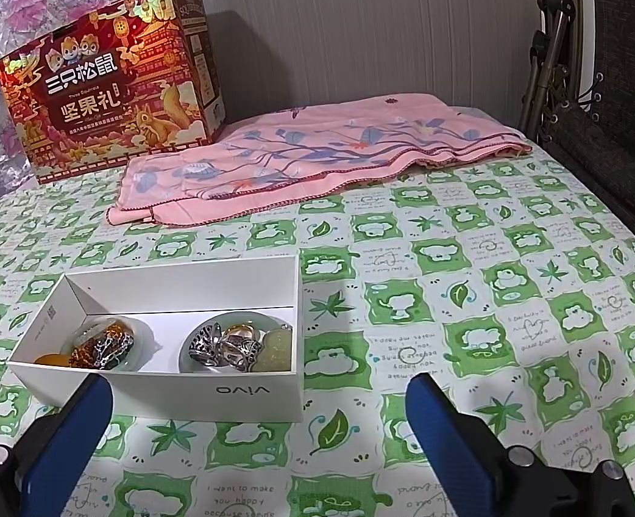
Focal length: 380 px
The distance from the camera to the folded pink cloth at x=311, y=157 is 46 centimeters.
Between the surface at x=416, y=397 and the pale stone at x=276, y=351, the one closer to the camera is the surface at x=416, y=397.
The real-world distance between the red gift box at x=116, y=78 and the pale stone at x=276, y=351 is approximately 53 centimeters.
